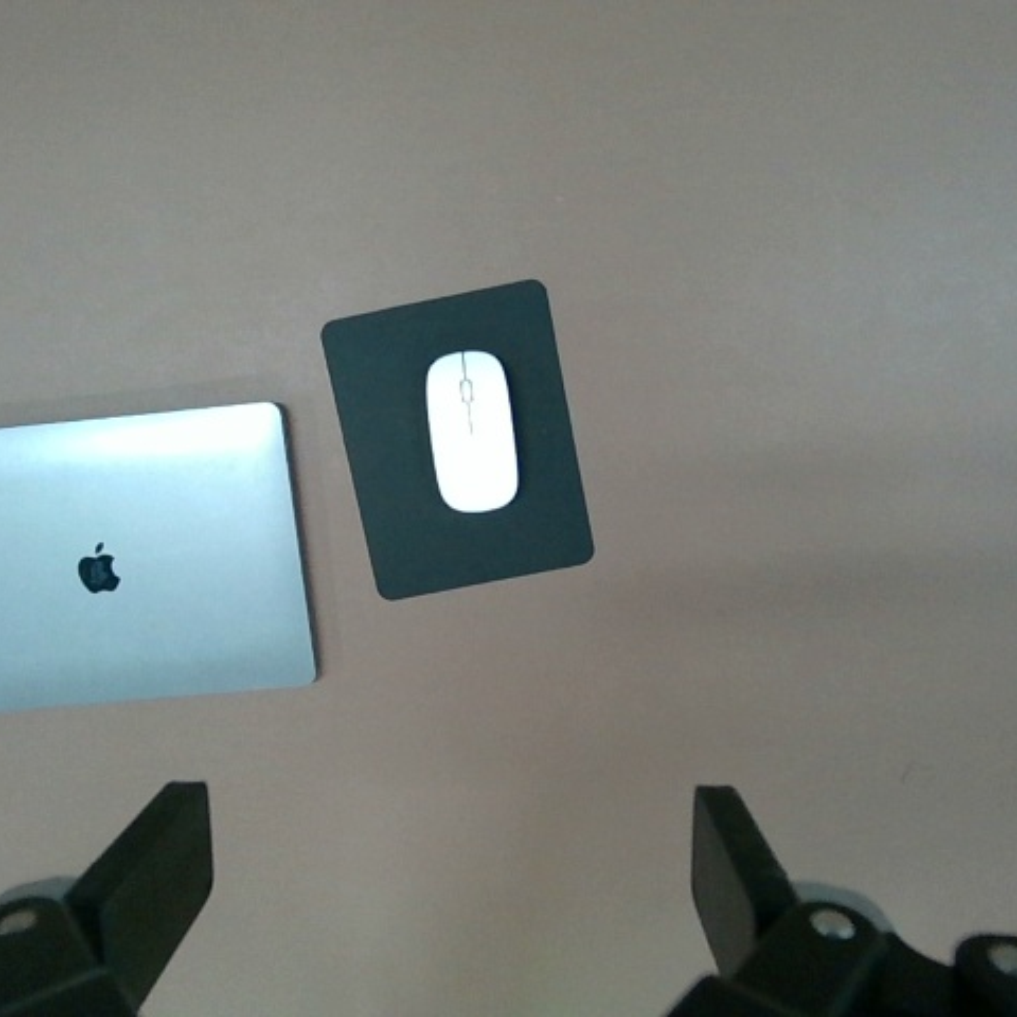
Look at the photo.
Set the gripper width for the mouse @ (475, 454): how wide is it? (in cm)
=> 5.8 cm
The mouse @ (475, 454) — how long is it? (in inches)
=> 4.4 in
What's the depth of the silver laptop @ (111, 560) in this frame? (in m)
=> 0.603 m
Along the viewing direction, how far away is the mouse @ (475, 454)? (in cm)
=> 57.9 cm
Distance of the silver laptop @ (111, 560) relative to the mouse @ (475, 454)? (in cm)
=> 28.1 cm
